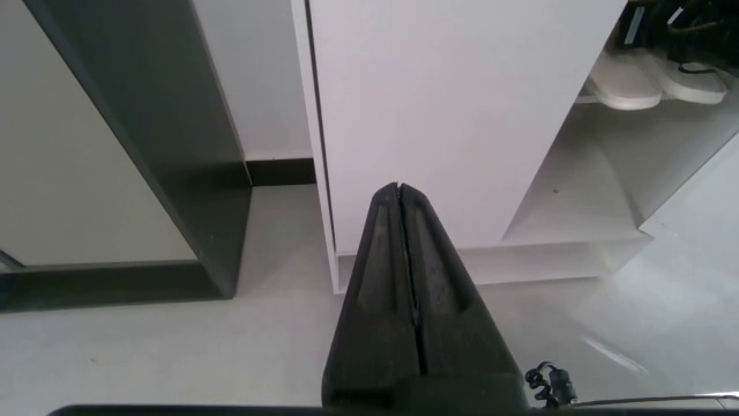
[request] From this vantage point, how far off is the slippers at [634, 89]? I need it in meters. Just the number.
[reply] 0.418
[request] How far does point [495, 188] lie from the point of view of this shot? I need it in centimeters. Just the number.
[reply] 45.9
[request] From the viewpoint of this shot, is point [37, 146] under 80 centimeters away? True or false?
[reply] true
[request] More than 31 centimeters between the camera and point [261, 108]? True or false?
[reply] true
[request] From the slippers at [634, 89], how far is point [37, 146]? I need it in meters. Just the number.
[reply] 0.621
